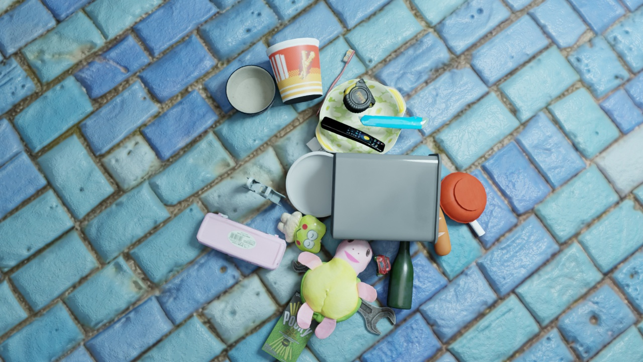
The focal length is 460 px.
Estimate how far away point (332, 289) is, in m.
0.966
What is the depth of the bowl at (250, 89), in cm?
107.7
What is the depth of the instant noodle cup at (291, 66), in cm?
105.9
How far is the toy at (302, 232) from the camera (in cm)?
104.8
